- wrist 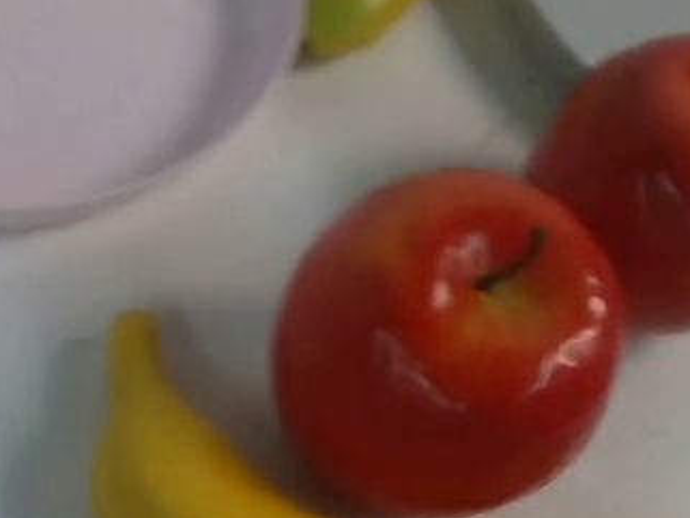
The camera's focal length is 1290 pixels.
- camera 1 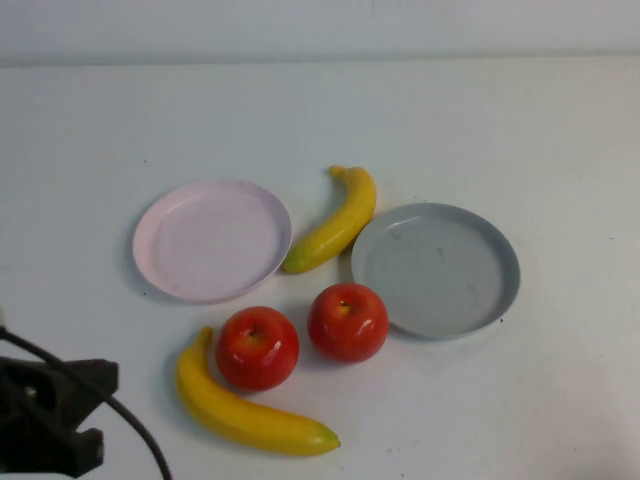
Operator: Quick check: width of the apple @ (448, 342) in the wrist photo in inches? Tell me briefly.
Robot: The apple @ (448, 342) in the wrist photo: about 2.9 inches.
